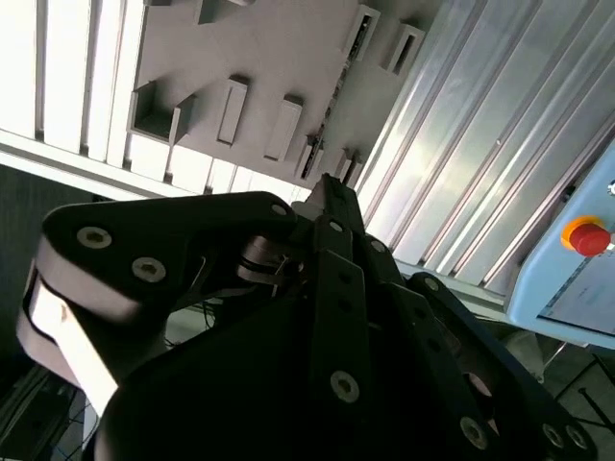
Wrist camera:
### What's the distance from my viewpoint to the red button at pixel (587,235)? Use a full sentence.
The red button at pixel (587,235) appears at a camera distance of 13.2 in.

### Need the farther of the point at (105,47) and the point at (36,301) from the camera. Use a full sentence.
In this photo, of the point at (105,47) and the point at (36,301), the more distant one is the point at (105,47).

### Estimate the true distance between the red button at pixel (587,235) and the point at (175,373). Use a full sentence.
Between the red button at pixel (587,235) and the point at (175,373), the distance is 15.2 in.

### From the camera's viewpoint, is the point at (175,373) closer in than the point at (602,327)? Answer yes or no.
Yes

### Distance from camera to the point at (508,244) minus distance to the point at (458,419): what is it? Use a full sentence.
Relative to the point at (458,419), the point at (508,244) is further back by 13.1 in.

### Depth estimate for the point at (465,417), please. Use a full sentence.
Measured from the camera, the point at (465,417) is 2.7 in away.

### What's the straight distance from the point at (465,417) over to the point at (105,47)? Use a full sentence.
The point at (465,417) and the point at (105,47) are 14.0 in apart.

